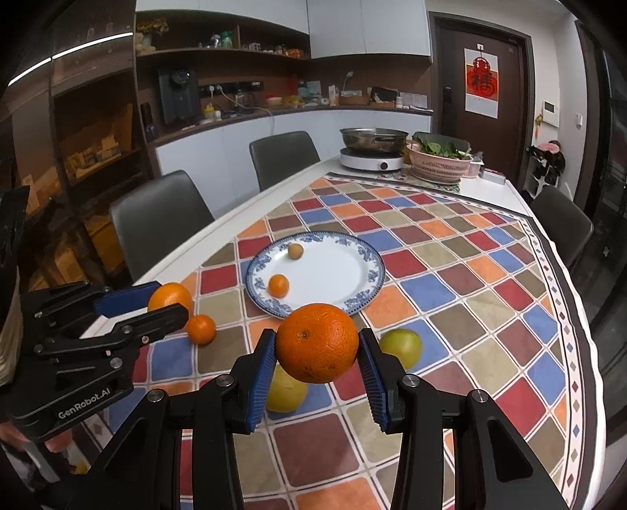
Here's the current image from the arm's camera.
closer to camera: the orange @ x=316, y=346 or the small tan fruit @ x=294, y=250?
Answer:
orange
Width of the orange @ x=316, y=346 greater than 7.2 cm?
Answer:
no
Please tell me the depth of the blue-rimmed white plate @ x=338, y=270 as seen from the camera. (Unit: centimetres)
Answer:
39.2
